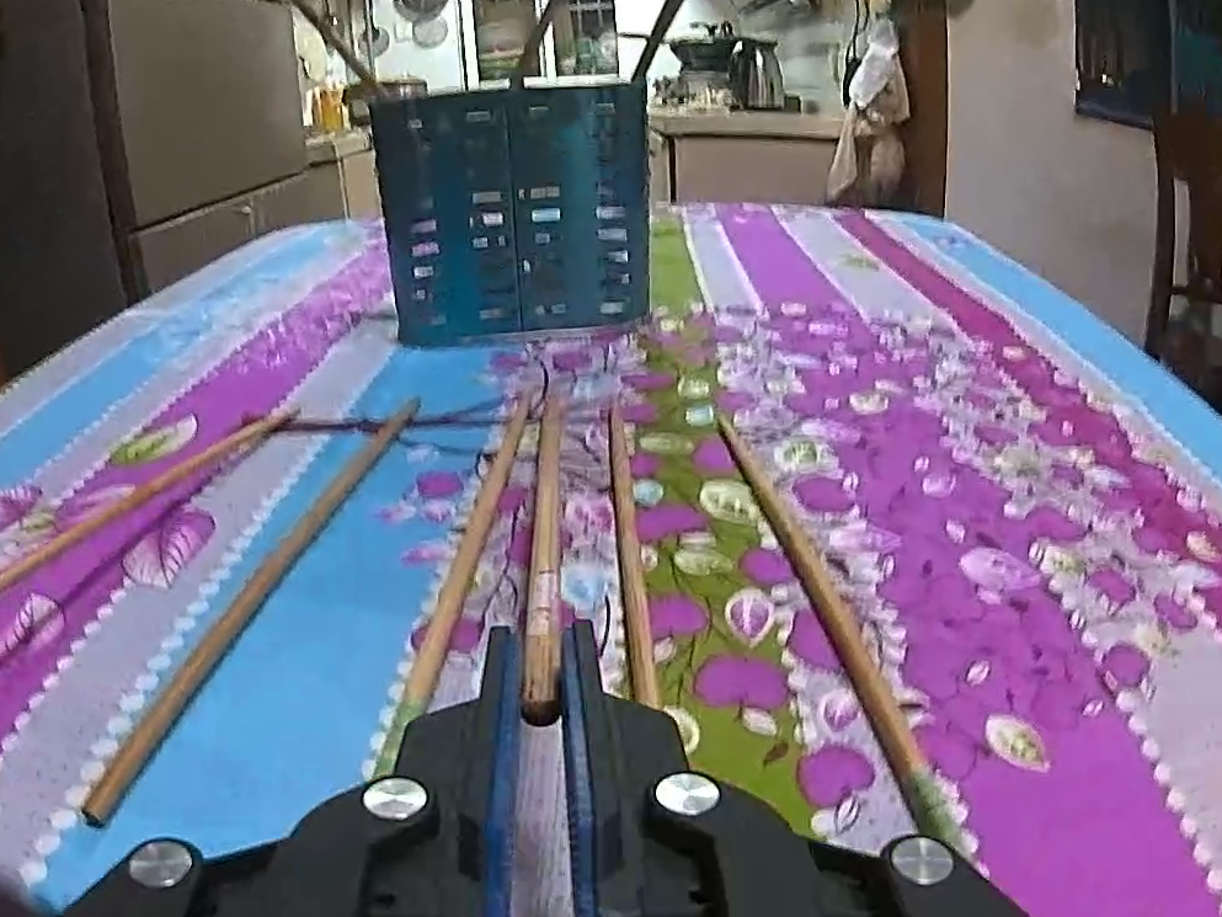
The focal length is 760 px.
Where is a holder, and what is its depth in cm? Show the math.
Location: (511, 211)
Edge pixels: (384, 228), (646, 195)
Size in the image = sqrt((646 - 384)^2 + (228 - 195)^2) = 264 px
Physical size ≈ 14.3 cm
Distance from the camera = focal length * physical size / size in the image = 760 * 14.3 / 264 = 41.2 cm
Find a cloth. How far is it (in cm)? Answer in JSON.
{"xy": [1089, 518], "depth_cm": 22.7}
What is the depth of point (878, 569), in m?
0.218
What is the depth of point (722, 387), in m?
0.344
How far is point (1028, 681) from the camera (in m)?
0.168
